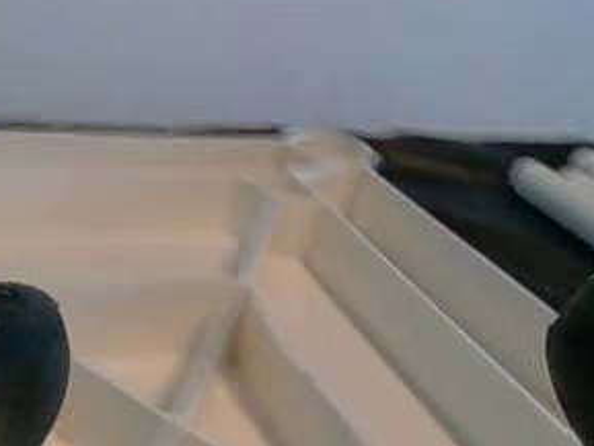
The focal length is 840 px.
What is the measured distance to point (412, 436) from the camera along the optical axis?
0.278 metres

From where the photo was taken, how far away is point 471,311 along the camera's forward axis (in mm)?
365

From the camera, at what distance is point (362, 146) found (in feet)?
1.575

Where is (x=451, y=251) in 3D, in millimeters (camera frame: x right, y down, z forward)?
(71, 14, 387)

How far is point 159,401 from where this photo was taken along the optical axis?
0.858 feet

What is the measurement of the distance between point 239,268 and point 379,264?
2.52 inches

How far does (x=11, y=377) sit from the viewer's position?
8.1 centimetres

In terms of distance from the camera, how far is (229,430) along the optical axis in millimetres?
264

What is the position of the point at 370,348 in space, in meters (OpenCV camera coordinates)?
(0.029, 0.050, 0.330)

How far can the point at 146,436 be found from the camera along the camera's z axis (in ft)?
0.741

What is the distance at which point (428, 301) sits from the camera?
349mm

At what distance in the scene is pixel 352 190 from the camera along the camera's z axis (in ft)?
1.491

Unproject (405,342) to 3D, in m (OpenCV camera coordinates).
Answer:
(0.043, 0.048, 0.334)

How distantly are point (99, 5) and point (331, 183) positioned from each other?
24.8 centimetres
